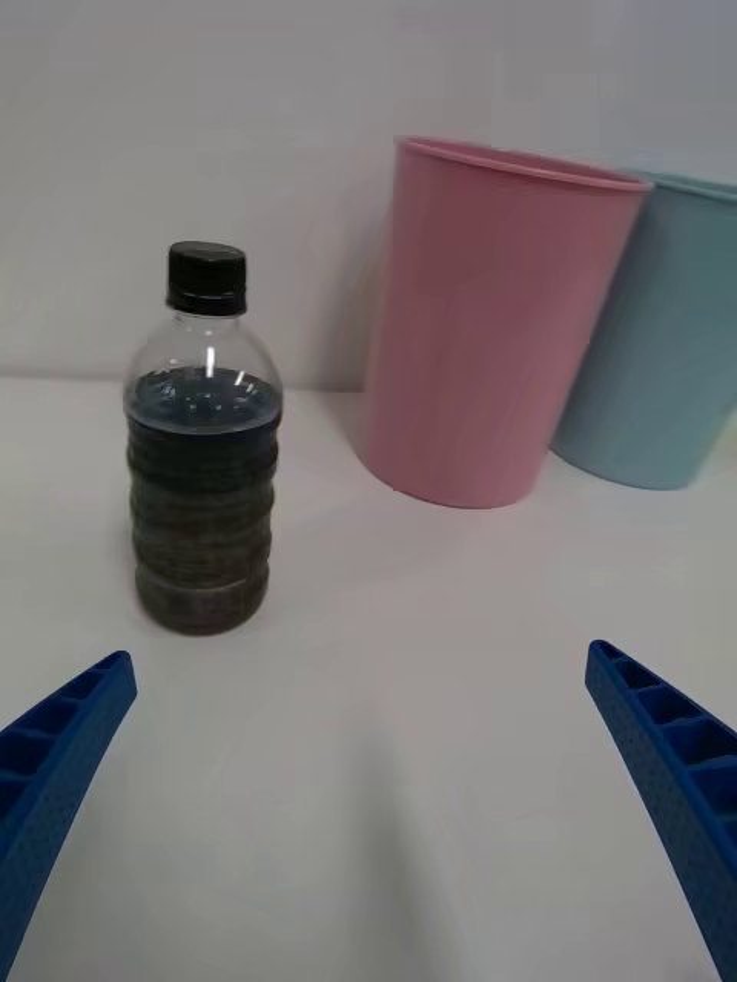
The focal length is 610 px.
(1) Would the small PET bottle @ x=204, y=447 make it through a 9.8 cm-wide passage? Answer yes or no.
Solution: Yes
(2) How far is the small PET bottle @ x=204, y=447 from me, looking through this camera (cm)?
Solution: 24.4 cm
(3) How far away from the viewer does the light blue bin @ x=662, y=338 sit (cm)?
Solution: 43.3 cm
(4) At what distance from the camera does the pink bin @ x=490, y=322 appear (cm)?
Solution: 36.2 cm
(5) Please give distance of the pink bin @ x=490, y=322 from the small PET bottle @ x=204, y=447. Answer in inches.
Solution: 7.9 in
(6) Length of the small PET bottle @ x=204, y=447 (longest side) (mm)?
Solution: 181 mm
